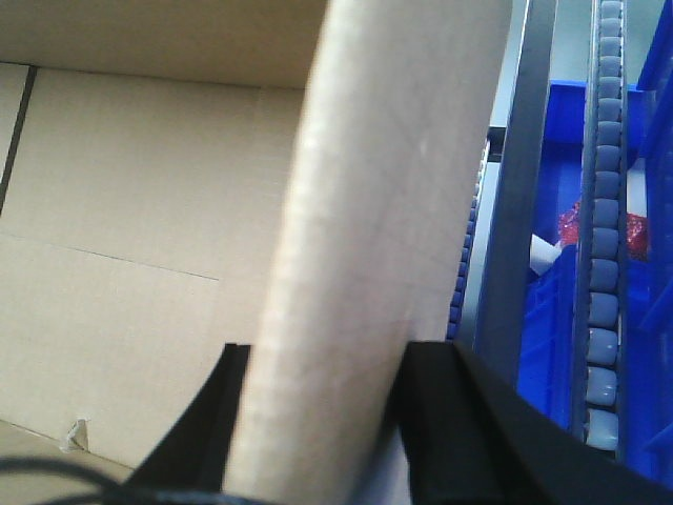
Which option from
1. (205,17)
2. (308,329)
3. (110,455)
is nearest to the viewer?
(308,329)

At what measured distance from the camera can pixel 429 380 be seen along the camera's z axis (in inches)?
3.81

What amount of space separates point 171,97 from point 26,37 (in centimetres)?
9.8

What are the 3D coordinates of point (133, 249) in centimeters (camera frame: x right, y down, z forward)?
(-14.2, 1.0, 36.5)

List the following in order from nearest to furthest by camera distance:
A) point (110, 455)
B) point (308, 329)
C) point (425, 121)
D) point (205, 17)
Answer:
1. point (308, 329)
2. point (425, 121)
3. point (205, 17)
4. point (110, 455)

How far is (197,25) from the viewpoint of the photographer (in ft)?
0.92

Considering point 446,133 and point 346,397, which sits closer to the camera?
point 346,397

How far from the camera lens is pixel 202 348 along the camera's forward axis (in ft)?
1.11

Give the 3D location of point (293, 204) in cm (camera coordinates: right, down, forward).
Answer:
(-0.6, -0.4, 7.0)

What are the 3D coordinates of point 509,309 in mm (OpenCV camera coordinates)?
(137, 59, 412)

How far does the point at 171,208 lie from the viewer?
361mm

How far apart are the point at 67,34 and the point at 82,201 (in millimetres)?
117

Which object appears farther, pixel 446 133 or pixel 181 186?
pixel 181 186

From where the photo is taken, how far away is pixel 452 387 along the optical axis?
0.10 meters

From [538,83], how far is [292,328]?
21.48 inches

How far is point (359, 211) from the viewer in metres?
0.08

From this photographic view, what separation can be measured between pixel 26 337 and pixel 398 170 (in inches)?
15.01

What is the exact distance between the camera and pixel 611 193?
1.720 feet

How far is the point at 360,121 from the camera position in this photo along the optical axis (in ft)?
0.25

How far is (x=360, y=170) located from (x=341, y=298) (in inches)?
0.74

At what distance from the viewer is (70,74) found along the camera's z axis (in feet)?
1.32

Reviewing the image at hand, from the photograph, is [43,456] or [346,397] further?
[43,456]

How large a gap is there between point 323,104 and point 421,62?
0.104ft
